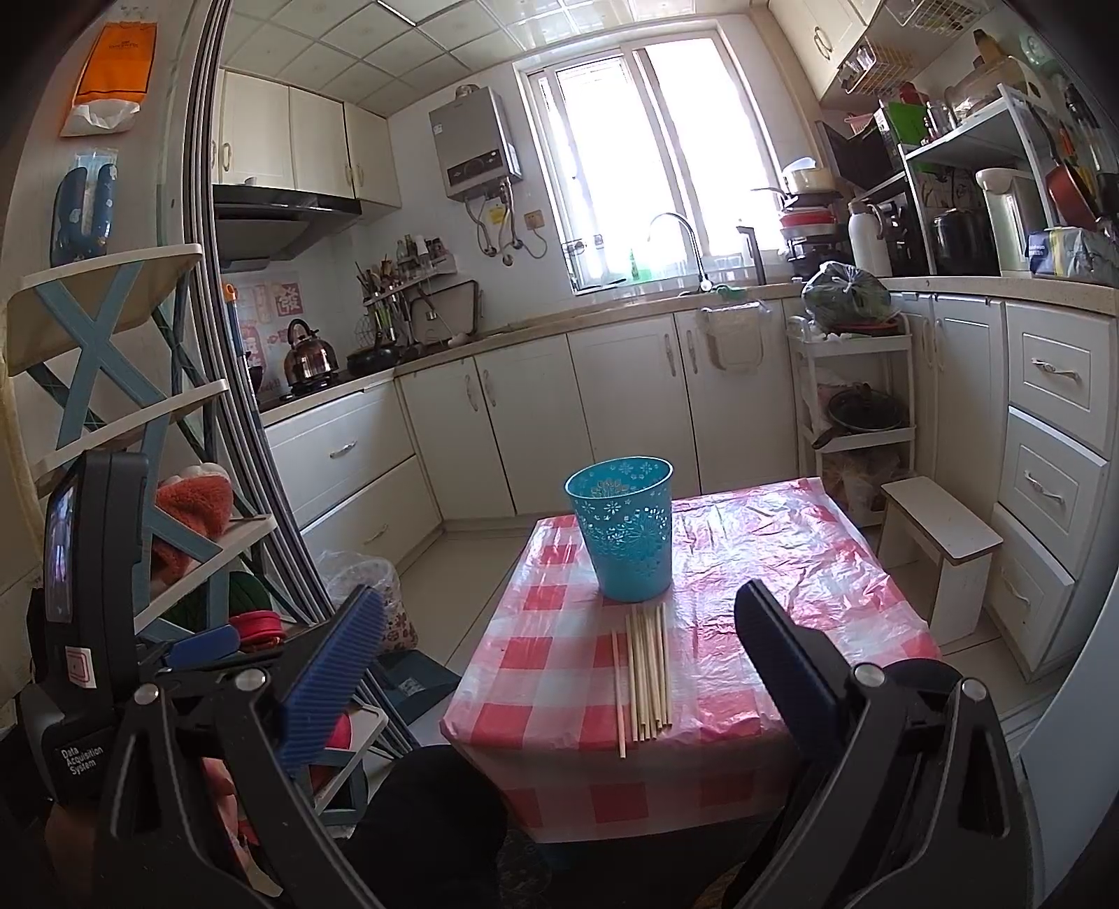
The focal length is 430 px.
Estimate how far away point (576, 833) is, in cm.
33.3
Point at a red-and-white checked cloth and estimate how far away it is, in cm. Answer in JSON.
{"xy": [533, 717], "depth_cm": 37.7}
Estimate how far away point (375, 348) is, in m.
1.70
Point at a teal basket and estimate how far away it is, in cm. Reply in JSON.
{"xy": [635, 541], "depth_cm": 49.3}
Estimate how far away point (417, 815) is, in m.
0.30
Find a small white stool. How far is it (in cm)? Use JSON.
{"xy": [922, 516], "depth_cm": 71.4}
